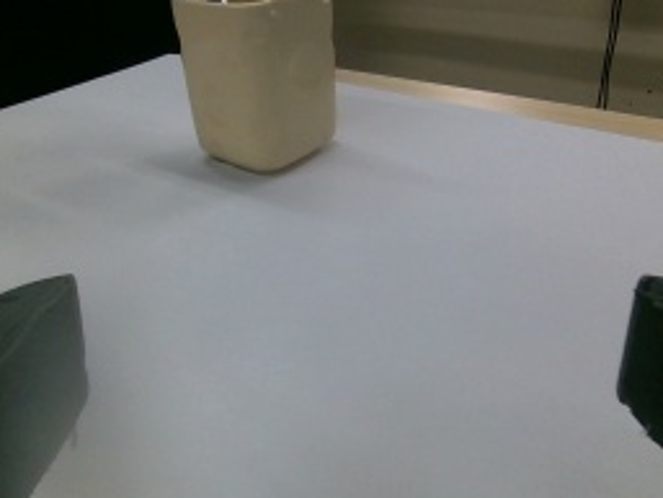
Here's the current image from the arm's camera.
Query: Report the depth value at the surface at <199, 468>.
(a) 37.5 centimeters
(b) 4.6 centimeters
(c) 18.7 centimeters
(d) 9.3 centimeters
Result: c
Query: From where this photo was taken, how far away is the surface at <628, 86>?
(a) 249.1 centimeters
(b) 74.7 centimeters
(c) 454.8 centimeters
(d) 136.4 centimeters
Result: d
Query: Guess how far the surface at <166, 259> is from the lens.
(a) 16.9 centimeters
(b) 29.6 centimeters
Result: b
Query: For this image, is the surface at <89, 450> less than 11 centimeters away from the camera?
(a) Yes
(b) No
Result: b
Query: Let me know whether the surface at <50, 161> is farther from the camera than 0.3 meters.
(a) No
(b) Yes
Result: b
